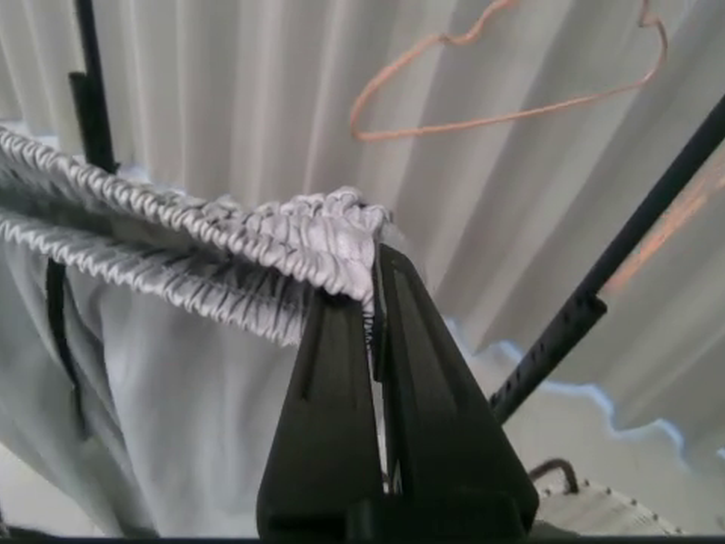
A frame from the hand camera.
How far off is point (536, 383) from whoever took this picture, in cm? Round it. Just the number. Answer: 64
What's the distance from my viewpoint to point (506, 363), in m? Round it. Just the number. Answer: 1.43
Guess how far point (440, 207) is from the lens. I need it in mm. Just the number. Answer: 1270
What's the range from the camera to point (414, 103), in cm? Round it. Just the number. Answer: 113
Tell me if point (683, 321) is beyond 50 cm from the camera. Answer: Yes.
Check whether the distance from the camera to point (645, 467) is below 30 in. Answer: No.
